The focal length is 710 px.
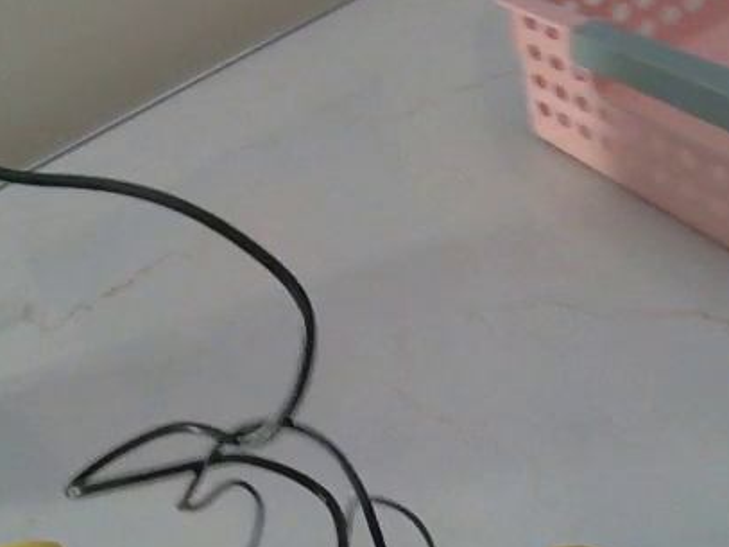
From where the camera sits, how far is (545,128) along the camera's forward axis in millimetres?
365

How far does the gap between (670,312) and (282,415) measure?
0.158 m

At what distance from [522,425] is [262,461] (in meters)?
0.102

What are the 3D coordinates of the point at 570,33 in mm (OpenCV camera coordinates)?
(78, -91, 284)

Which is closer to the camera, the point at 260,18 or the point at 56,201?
the point at 56,201

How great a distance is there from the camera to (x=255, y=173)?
0.437m

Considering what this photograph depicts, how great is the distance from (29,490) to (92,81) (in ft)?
1.398

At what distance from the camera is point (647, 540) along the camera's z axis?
0.220 m

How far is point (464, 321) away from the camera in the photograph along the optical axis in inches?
11.98

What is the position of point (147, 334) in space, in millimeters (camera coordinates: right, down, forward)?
(-112, 31, 356)

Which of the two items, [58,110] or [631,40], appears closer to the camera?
[631,40]

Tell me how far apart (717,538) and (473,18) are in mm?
378

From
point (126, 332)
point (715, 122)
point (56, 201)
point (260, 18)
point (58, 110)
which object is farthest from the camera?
point (260, 18)

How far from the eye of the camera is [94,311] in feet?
1.255

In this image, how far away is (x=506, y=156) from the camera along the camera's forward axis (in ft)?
1.240

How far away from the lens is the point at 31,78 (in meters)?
0.591

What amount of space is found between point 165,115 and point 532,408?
1.256 ft

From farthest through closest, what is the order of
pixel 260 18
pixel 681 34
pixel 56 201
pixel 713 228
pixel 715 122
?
pixel 260 18 > pixel 56 201 > pixel 681 34 > pixel 713 228 > pixel 715 122

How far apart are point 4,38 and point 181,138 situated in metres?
0.205

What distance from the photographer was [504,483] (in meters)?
0.246

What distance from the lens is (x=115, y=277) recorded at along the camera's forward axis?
40.0 centimetres

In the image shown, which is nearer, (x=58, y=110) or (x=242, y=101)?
(x=242, y=101)

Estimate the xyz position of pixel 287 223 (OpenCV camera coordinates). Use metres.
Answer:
(-0.043, -0.027, 0.391)
